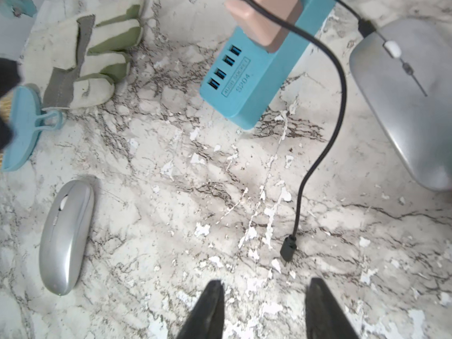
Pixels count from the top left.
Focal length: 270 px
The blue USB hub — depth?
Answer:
209 millimeters
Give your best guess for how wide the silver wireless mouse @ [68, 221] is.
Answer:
49 millimeters
